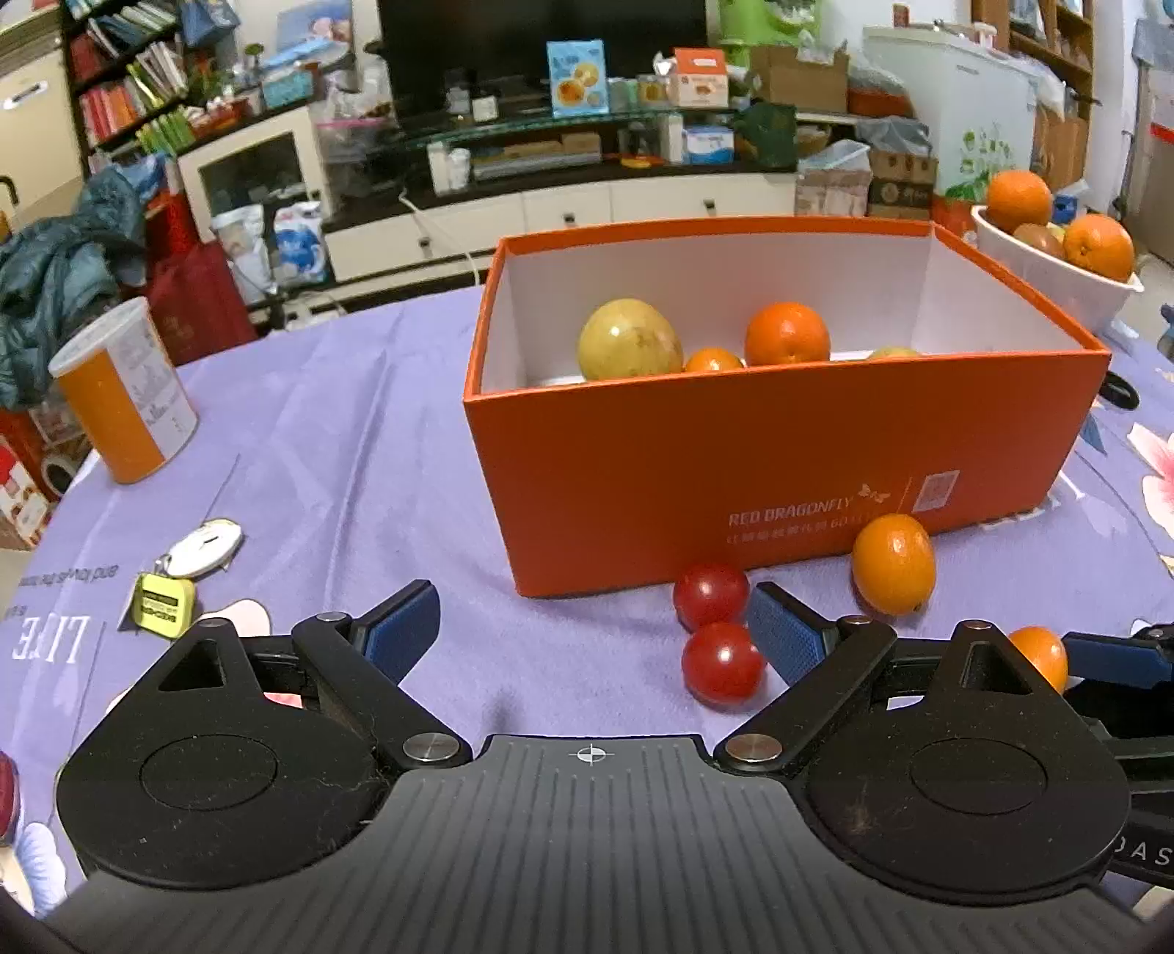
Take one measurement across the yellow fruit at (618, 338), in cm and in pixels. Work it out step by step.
Physical size ≈ 5.4 cm
Edges: (577, 342), (675, 333)
Apparent size = √((675 − 577)² + (342 − 333)²) = 98 px
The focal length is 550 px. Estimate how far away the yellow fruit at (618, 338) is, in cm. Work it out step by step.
Depth = focal length × physical size ÷ apparent size = 550 × 5.4 ÷ 98 = 30.3 cm
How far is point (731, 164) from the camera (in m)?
1.38
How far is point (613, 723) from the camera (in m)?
0.18
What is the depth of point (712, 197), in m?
1.42
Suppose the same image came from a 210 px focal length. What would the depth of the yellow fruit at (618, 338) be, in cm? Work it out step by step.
Depth = focal length × physical size ÷ apparent size = 210 × 5.4 ÷ 98 = 11.6 cm
